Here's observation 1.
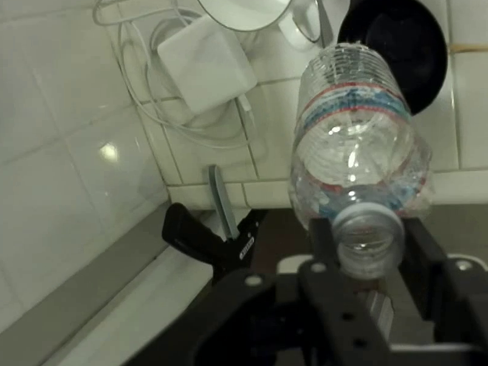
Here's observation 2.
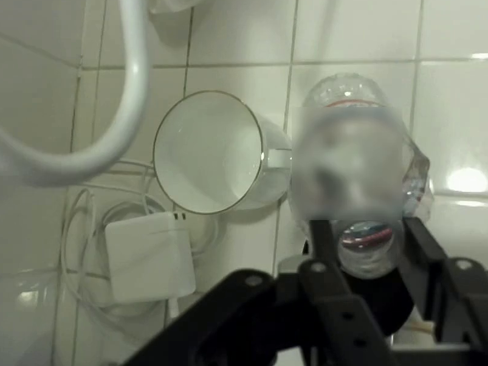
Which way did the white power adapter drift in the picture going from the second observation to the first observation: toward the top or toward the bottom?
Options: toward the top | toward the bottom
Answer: toward the top
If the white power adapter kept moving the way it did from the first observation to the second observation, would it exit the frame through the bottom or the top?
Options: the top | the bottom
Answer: the bottom
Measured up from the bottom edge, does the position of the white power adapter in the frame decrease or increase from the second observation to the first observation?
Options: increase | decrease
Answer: increase
